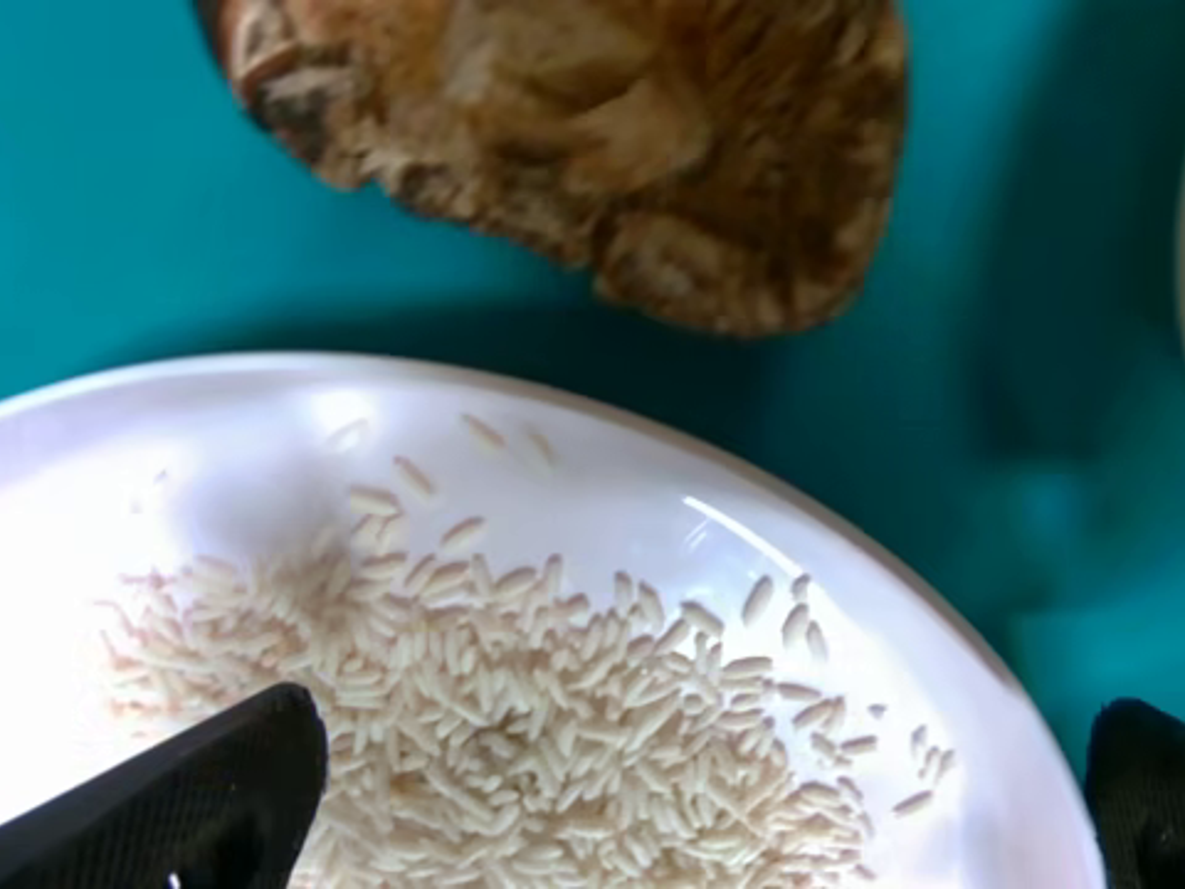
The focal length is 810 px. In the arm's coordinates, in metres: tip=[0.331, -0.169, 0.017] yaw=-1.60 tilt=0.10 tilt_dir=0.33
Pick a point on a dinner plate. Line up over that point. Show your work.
Dinner plate: at (176, 467)
Where the gripper would land: (705, 666)
Offset right in the image ≈ -0.066 m
Offset up in the image ≈ 0.027 m
Image right, in the arm's axes = (cos(yaw), sin(yaw)) = (cos(-1.60), sin(-1.60)) = (-0.029, -1.000)
Image up, in the arm's axes = (-sin(yaw), cos(yaw)) = (1.000, -0.029)
Move = offset right · image right + offset up · image up = -0.066 · (-0.029, -1.000) + 0.027 · (1.000, -0.029) = (0.029, 0.065) m
Goal = tip + move = (0.331, -0.169) + (0.029, 0.065) = (0.360, -0.104) m
Distance to move = √(0.029² + 0.065²) = 0.071 m
Already lined up (within 0.02 m)? 0.071 ≥ 0.02, so no
